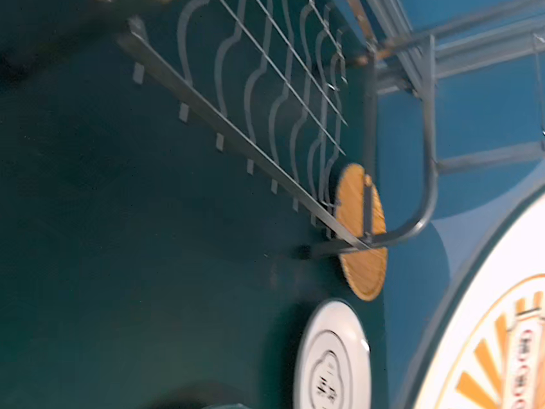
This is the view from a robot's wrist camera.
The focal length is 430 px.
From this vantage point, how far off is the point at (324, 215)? Approximately 39.9 cm.
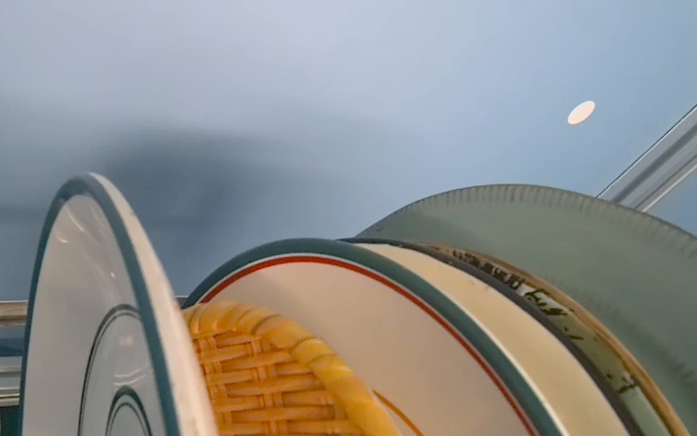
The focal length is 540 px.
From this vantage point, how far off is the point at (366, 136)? Approximately 43.5 cm.
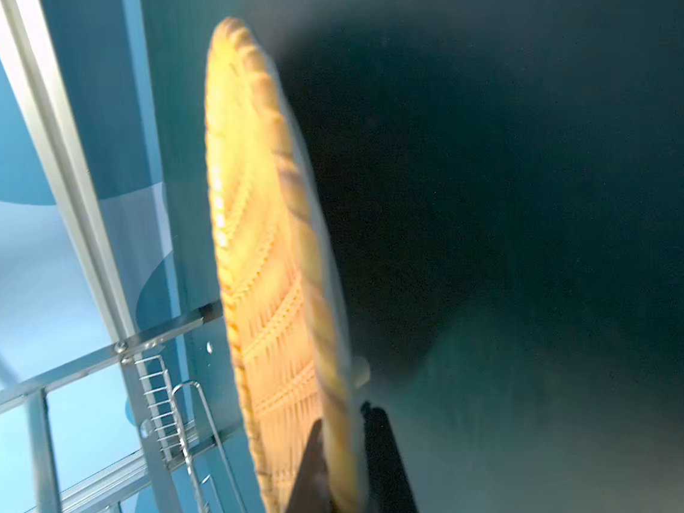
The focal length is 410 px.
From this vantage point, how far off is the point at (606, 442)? Approximately 8.2 cm.
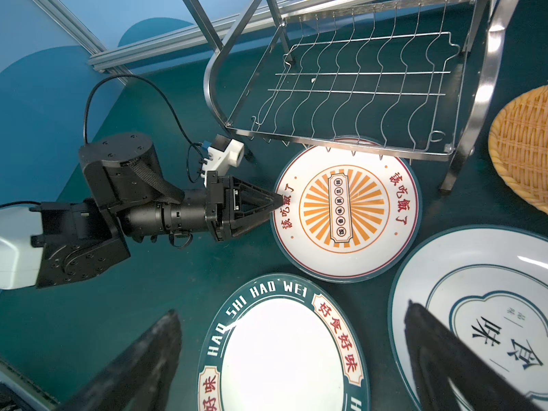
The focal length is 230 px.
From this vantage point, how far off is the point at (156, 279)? Approximately 40.8 cm.
